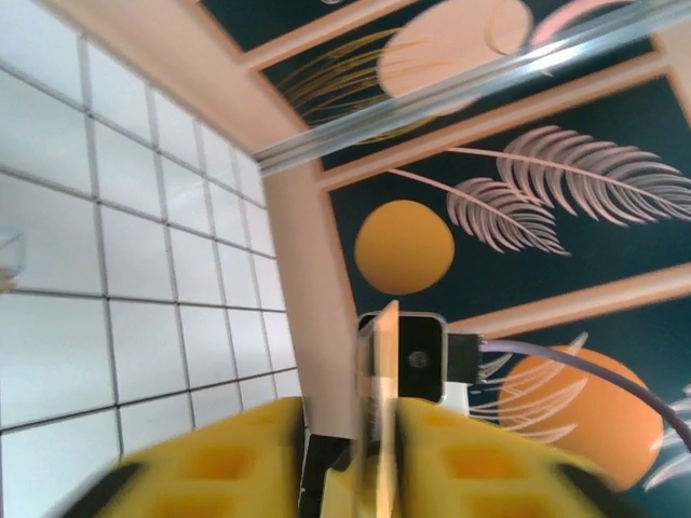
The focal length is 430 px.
If I'm looking through this camera, how far away is point (x=106, y=341)? In mm, please. 387
farther from camera: point (x=34, y=461) or point (x=303, y=31)? point (x=303, y=31)
Depth to point (x=232, y=465), please. In mm, please. 70
